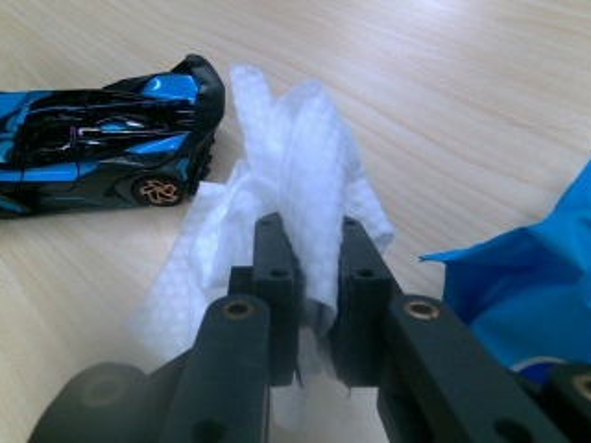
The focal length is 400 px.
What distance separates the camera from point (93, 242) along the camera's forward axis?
17.2 cm

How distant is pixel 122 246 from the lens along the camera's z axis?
0.171 metres

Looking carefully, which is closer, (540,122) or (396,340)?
(396,340)

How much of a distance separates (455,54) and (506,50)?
3.0 cm

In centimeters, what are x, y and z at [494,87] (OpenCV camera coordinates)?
(10.7, -7.3, 22.4)

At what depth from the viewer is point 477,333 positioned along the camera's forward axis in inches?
4.73

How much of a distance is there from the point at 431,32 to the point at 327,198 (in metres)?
0.229

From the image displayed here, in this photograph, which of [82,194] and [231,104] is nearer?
[82,194]

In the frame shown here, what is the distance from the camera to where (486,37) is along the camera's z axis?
9.86 inches

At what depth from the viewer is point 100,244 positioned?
17.1 cm

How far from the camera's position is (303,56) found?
0.245 m

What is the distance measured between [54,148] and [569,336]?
0.190 m

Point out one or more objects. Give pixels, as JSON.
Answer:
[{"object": "crumpled white wipe", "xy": [285, 174]}]

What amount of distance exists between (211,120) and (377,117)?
3.49 inches

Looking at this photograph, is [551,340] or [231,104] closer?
[551,340]

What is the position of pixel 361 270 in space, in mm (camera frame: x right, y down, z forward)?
(10, 8, 64)

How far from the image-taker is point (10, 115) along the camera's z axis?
0.186 m

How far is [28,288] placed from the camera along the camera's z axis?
160 mm
